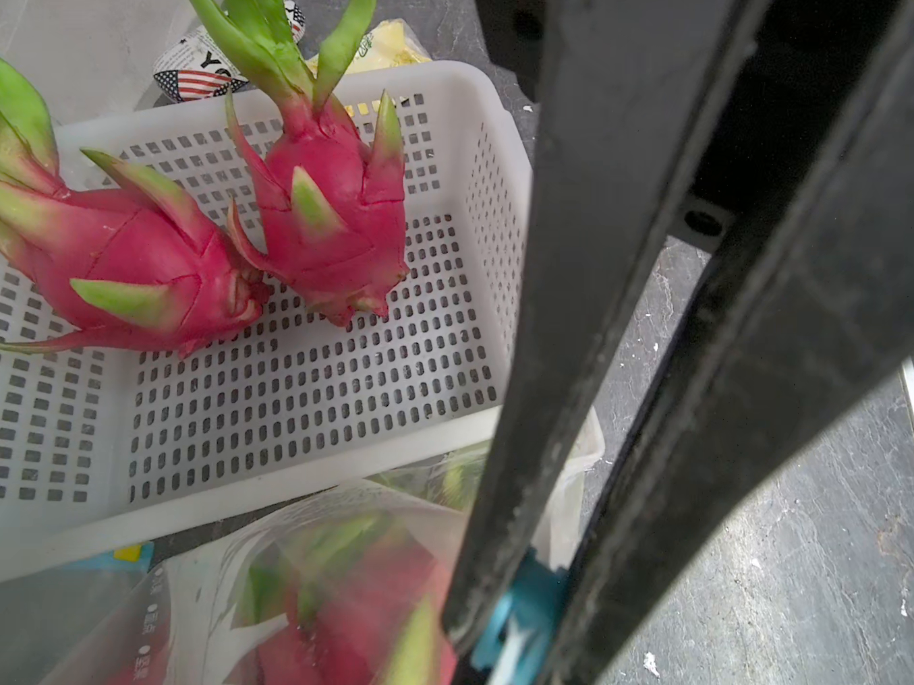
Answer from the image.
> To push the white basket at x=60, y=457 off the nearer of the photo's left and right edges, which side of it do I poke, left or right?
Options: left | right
right
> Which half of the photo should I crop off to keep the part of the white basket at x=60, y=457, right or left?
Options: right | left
right
